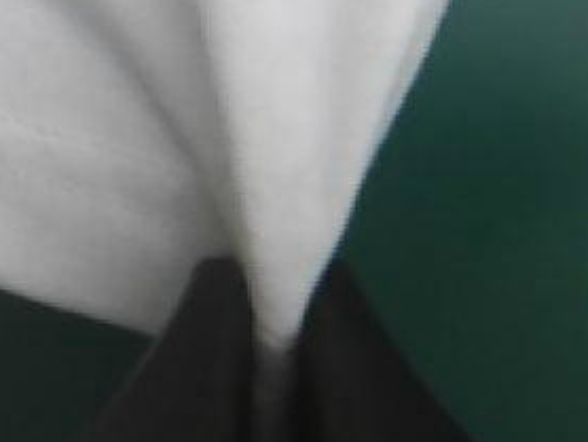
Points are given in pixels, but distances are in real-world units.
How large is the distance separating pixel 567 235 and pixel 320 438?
0.071m

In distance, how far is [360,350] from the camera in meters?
0.099

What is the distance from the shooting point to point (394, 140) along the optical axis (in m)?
0.144

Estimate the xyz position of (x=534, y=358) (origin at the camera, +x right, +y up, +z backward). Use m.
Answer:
(0.034, -0.019, -0.156)

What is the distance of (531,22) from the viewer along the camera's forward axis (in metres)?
0.137

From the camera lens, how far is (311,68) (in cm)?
11.9

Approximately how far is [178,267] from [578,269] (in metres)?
0.056

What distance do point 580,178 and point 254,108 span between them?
0.052 m

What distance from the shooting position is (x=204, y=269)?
0.386ft

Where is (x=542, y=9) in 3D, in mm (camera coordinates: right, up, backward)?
(33, 28, -136)

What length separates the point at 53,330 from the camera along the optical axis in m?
0.153

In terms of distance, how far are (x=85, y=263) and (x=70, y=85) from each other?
0.081 ft

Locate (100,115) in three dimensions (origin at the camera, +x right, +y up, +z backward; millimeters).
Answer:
(-25, 14, -136)

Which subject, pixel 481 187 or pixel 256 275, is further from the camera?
pixel 481 187

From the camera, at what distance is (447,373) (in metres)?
0.157

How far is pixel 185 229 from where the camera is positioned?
140 millimetres

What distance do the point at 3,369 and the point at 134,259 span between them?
1.15 inches

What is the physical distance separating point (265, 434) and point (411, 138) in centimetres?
4.6

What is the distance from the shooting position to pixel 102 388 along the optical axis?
15.6cm
